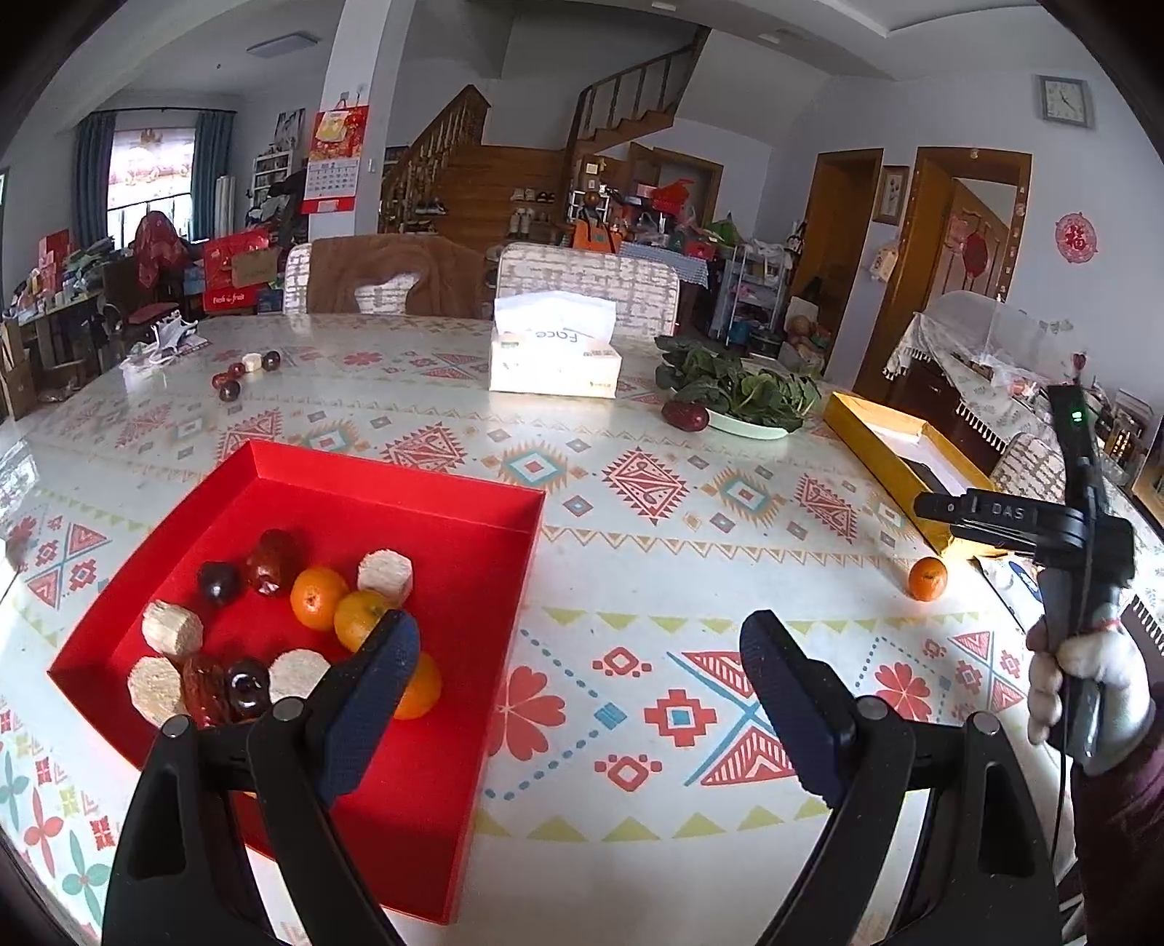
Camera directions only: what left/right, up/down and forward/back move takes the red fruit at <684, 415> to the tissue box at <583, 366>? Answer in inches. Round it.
left: 4; up: 2; forward: 1
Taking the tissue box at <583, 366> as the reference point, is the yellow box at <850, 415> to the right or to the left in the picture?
right
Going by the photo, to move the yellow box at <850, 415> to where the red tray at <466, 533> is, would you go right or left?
left
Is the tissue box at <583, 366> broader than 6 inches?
No
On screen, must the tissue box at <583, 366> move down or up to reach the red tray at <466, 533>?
down
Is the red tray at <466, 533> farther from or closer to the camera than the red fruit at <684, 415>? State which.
closer
